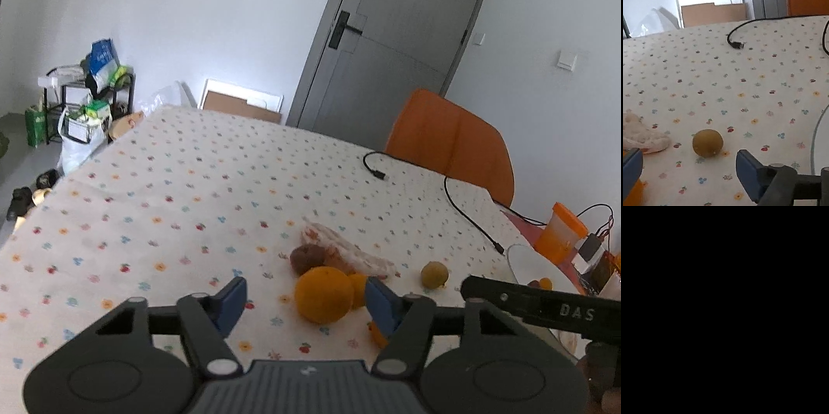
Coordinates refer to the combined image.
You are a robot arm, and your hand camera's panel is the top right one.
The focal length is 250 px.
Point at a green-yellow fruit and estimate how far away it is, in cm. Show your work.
Pixel: (707, 143)
Opposite edges: (692, 143), (723, 143)
Apparent span = 723 − 692 = 31 px
Real span ≈ 2.8 cm
Distance from the camera = focal length × real span ÷ apparent span = 250 × 2.8 ÷ 31 = 22.6 cm
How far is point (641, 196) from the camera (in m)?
0.20
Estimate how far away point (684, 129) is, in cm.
26.8
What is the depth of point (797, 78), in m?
0.29
